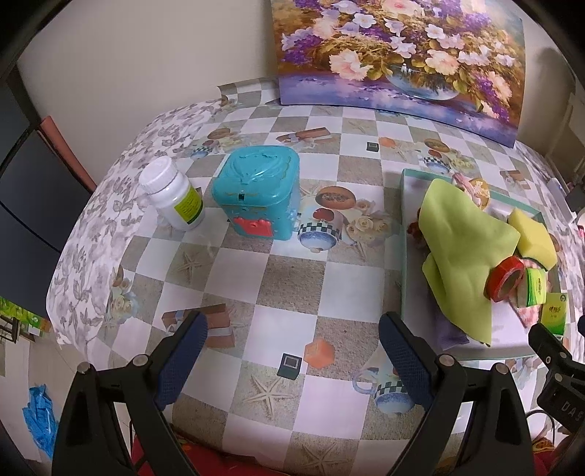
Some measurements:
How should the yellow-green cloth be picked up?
Pinch a loose fold of the fabric and lift it gently straight up.
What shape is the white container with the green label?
It is roughly cylindrical.
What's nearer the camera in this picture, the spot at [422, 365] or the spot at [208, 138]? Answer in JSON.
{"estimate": "spot at [422, 365]"}
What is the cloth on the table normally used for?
Covering and protecting the table
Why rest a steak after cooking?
To help it keep its juices
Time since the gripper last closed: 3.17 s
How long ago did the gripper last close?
The gripper last closed 3.17 s ago.
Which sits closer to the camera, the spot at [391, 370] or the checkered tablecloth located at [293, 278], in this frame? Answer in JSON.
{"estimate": "spot at [391, 370]"}
